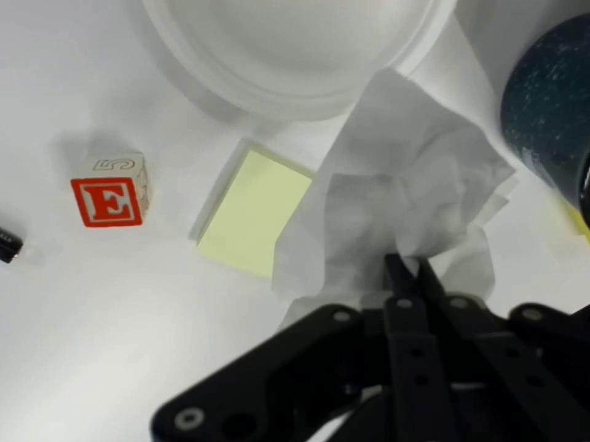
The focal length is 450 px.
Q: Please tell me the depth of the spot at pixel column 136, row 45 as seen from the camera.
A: 22.9 centimeters
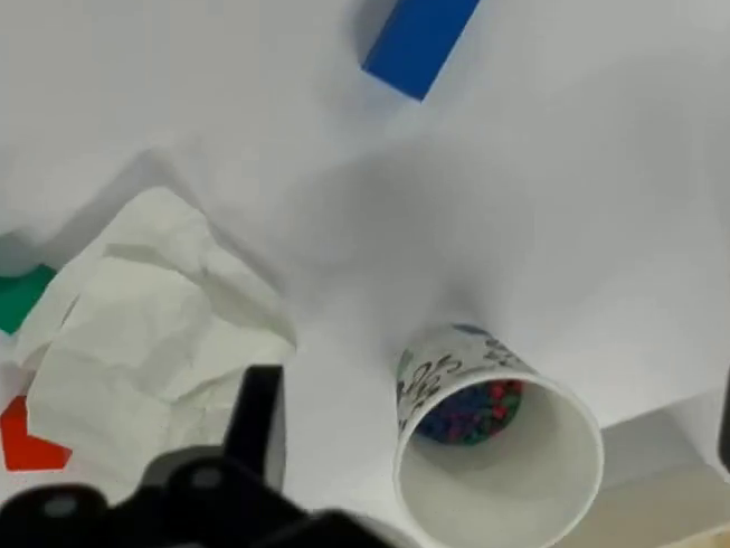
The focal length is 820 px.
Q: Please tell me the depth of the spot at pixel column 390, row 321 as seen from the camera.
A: 44.0 centimeters
